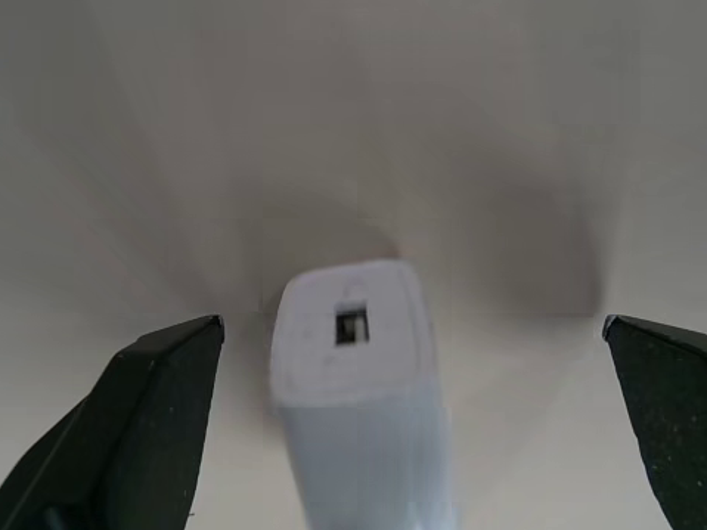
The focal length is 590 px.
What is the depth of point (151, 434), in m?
0.069
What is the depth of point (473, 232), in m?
0.099
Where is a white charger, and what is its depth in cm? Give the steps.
Pixel: (354, 374)
Edges: (291, 458), (445, 432)
Apparent span = sqrt((445 - 291)**2 + (458 - 432)**2) = 156 px
Actual span ~ 2.2 cm
Distance = focal length * actual span / apparent span = 590 * 2.2 / 156 = 8.3 cm
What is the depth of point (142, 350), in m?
0.077
